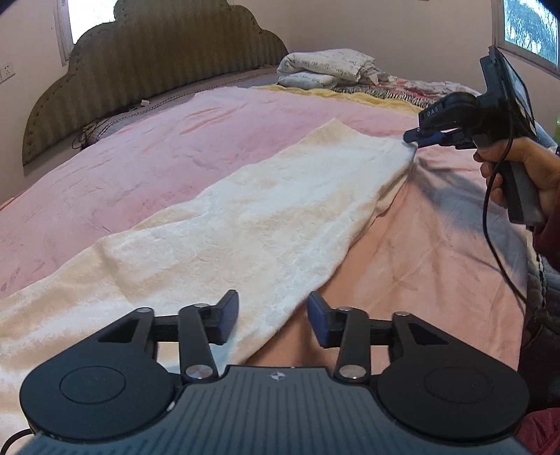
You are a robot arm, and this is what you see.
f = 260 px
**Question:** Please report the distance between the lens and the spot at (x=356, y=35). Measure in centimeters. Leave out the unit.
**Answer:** 152.1

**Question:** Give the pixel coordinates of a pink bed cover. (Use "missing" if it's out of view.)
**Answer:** (x=157, y=147)

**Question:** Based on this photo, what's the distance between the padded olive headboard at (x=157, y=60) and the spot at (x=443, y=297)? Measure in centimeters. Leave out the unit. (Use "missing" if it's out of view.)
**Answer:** 174.0

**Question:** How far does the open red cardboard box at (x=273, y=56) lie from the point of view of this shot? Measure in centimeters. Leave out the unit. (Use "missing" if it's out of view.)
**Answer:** missing

